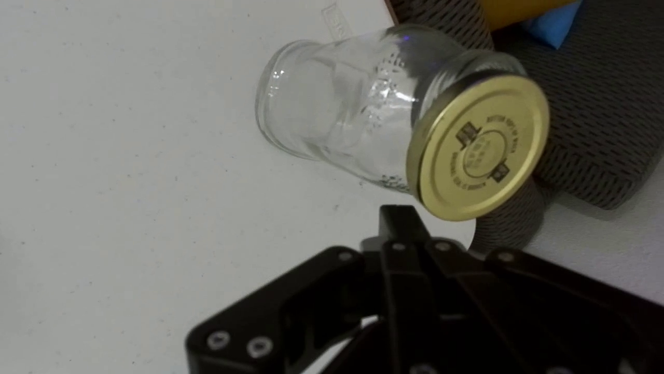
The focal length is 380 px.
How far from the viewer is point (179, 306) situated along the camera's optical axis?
28.8 centimetres

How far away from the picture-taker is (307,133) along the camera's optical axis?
22.7 centimetres

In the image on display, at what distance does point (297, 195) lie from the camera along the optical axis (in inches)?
12.70

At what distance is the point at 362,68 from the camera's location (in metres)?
0.181

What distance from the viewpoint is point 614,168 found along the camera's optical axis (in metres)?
0.541

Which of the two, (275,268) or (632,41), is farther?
(632,41)

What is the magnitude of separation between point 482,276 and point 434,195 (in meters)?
0.057

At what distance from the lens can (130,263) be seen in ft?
0.859

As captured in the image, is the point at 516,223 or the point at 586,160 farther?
the point at 516,223

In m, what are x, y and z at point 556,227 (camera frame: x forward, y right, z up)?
(0.691, 0.407, -0.069)

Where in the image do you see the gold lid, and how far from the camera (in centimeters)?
(478, 147), 15.5 centimeters

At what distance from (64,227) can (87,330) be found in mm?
75

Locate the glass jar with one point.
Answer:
(358, 108)

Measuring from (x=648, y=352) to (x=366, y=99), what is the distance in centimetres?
13.0

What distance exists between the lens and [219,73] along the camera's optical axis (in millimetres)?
262

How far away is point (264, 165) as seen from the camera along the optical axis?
0.299 m

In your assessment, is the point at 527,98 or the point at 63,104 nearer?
the point at 527,98

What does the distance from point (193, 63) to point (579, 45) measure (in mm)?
647

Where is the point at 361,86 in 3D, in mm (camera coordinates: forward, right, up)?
(178, 14, 48)
